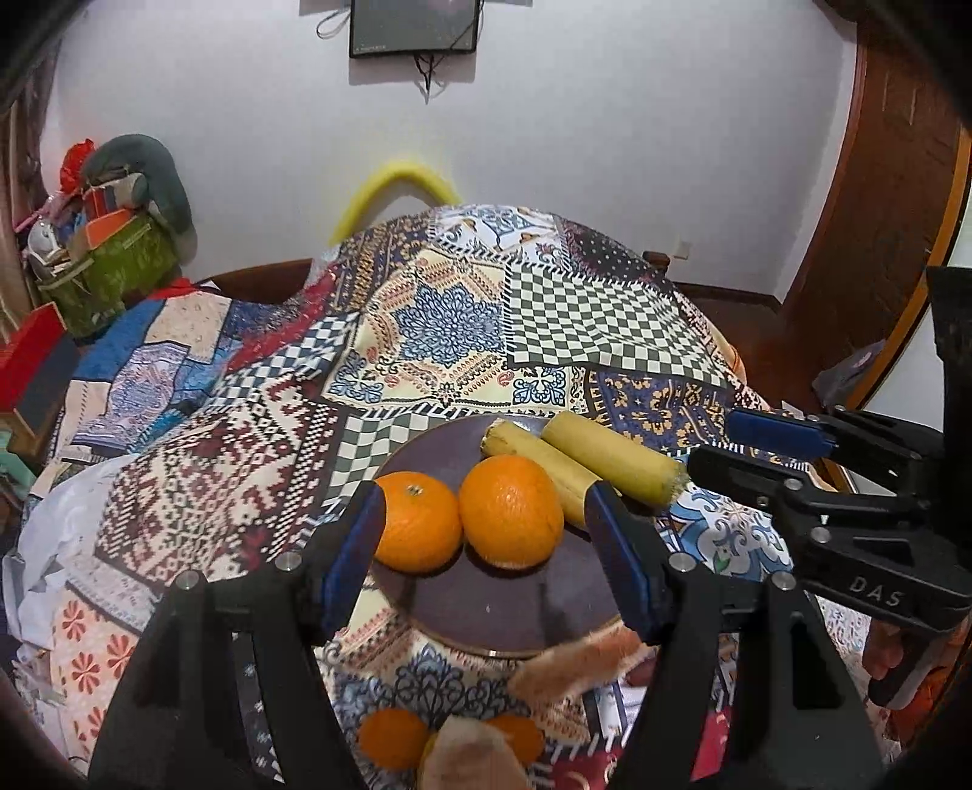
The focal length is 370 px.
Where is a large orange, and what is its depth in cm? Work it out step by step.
Position in the image: (511, 511)
Edges: (463, 526), (558, 497)
Apparent size = sqrt((558 - 463)^2 + (526 - 497)^2) = 99 px
Actual size ≈ 5.4 cm
Distance from the camera = focal length * actual size / apparent size = 370 * 5.4 / 99 = 20.2 cm
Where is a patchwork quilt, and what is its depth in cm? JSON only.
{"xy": [254, 415], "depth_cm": 26.5}
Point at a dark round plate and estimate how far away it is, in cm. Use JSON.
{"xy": [484, 610], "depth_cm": 19.0}
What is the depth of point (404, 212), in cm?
123.6
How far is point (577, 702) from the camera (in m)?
0.15
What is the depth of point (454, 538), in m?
0.20
